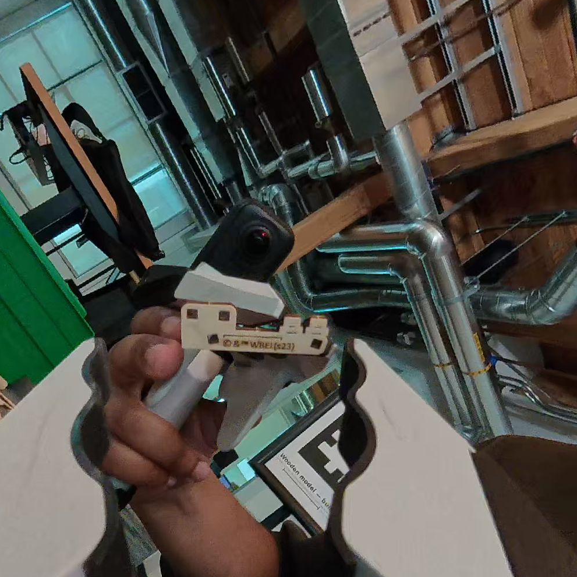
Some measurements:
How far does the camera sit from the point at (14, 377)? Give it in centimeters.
41.7cm
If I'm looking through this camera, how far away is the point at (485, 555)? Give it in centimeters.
6.7cm
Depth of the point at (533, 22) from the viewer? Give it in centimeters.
294.9cm
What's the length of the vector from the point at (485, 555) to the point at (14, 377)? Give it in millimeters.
460mm
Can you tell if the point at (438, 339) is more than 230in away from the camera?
no
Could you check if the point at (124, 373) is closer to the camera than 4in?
no
